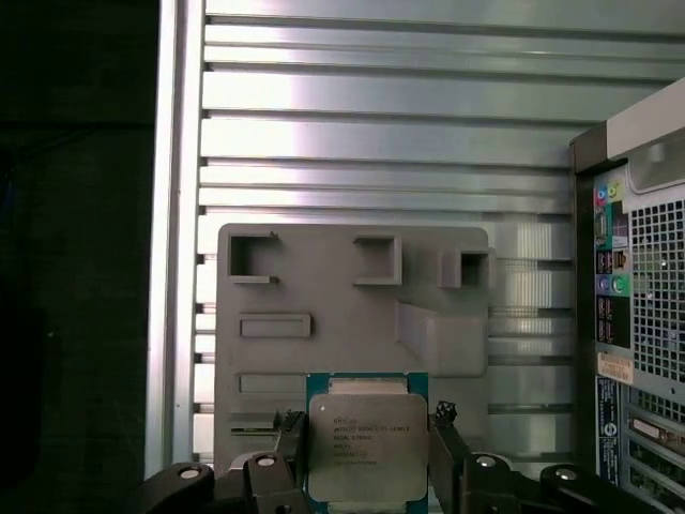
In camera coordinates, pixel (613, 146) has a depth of 293 mm.
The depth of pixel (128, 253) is 1152 mm.
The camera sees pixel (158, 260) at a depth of 340 mm.
